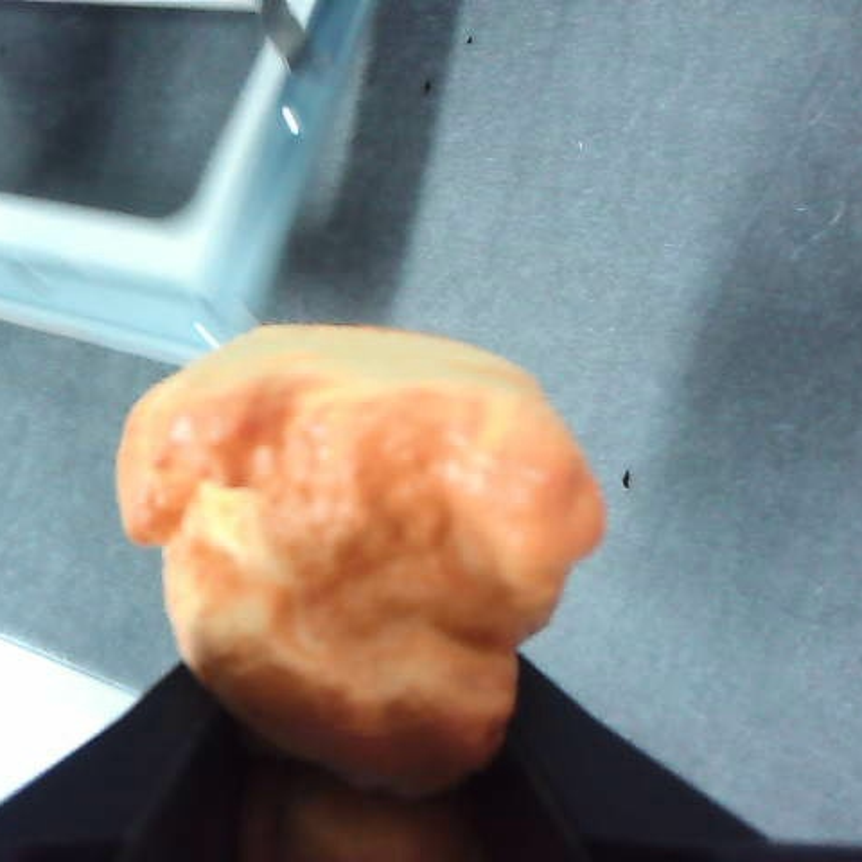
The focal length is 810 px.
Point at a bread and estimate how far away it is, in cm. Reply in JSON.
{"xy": [361, 557], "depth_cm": 7.4}
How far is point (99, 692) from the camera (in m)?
0.335
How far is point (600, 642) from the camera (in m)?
0.266
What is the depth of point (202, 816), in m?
0.085
